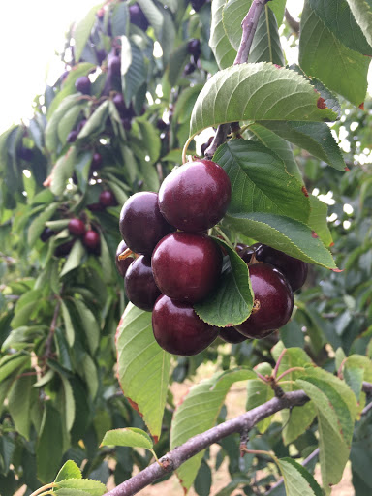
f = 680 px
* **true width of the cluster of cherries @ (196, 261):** 7.2 centimeters
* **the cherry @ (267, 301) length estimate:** 2.8 centimeters
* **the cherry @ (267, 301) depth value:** 26.1 centimeters
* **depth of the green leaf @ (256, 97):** 25.2 centimeters
